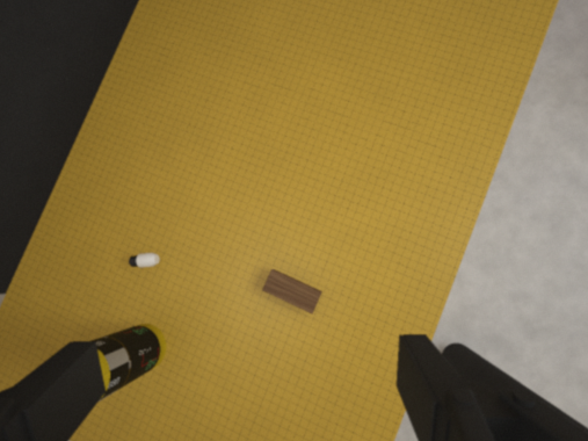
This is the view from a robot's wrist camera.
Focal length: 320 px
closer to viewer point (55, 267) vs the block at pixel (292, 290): The block at pixel (292, 290).
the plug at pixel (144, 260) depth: 442 millimeters.
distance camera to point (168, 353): 442 millimeters.
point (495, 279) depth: 951 millimeters.
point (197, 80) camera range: 484 millimeters.
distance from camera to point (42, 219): 491 millimeters.
